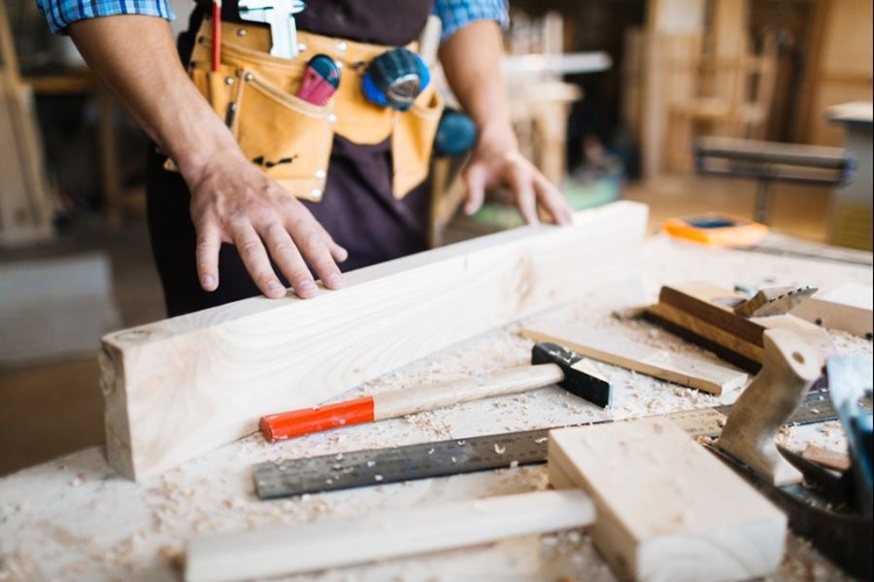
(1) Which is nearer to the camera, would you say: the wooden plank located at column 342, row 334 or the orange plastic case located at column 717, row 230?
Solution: The wooden plank.
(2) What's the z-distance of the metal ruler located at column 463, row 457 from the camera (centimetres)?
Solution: Roughly 91.8 cm.
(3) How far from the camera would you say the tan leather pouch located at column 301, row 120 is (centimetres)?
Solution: Roughly 120.3 cm.
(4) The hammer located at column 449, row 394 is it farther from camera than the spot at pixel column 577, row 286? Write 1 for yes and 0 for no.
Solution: 0
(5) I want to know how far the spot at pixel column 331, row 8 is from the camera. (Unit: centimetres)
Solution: Roughly 120.5 cm.
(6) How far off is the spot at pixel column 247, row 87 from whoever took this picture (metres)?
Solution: Roughly 1.187 m.
